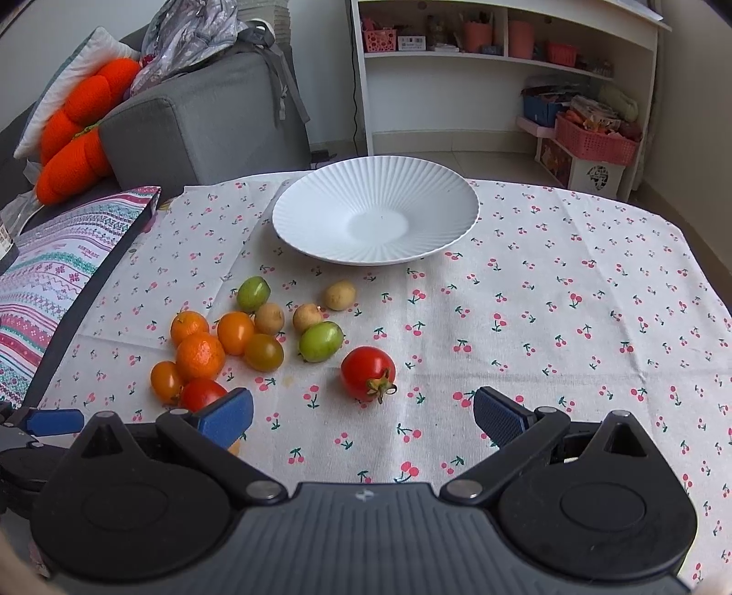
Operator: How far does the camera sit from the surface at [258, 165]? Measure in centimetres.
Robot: 71.6 cm.
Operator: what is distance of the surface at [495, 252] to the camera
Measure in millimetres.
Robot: 330 mm.
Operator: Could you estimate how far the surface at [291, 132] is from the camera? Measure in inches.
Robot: 37.0 in.
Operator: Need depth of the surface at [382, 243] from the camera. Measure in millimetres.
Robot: 338 mm.
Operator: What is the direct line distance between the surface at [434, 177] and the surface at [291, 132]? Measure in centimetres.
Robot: 76.1 cm.
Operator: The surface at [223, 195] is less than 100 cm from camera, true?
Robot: Yes.
